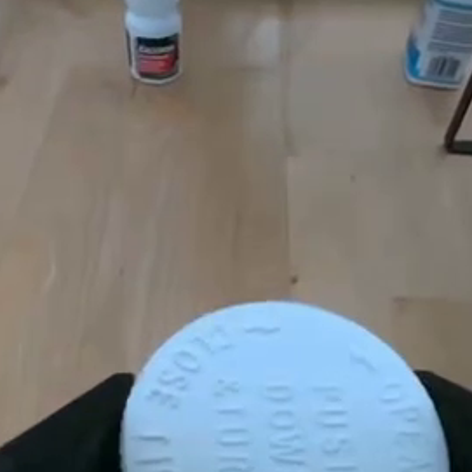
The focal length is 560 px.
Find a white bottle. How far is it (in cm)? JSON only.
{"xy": [154, 23], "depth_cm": 32.9}
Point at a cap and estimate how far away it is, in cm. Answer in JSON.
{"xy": [286, 469], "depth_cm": 8.2}
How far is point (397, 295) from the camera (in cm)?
26.6
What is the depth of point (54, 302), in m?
0.257
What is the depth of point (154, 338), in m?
0.248
